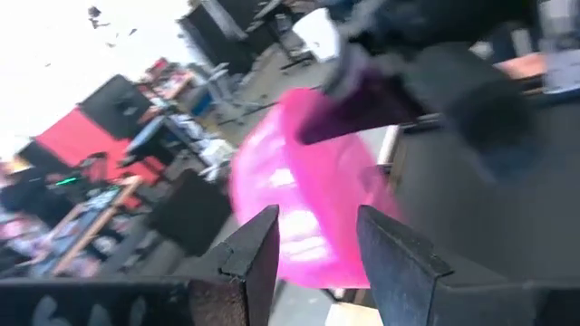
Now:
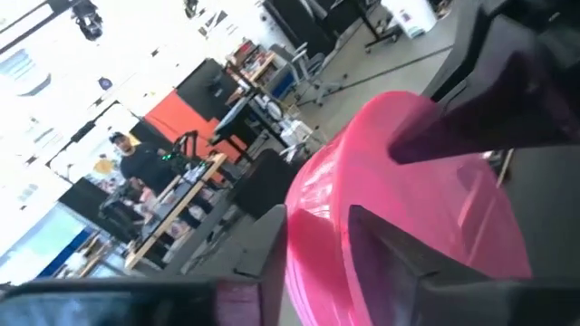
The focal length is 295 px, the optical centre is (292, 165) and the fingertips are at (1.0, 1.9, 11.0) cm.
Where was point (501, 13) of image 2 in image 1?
[358, 41]
